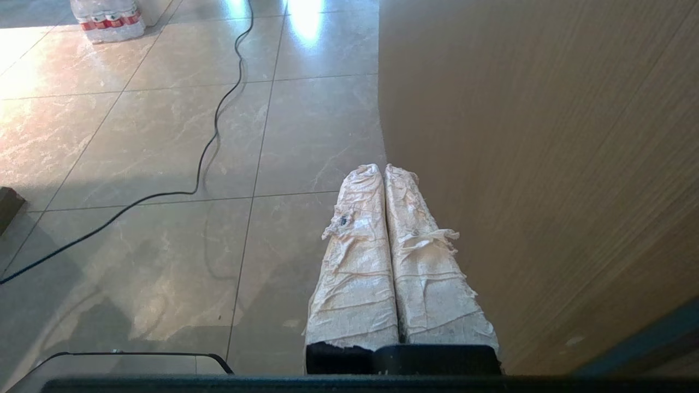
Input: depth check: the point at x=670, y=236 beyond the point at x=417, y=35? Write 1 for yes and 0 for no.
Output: 0
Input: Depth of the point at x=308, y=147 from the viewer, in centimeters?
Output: approx. 114.1 centimeters
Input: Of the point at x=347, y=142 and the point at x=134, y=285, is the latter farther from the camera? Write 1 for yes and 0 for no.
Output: 0
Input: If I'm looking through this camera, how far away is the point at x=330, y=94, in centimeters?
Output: approx. 133.2 centimeters
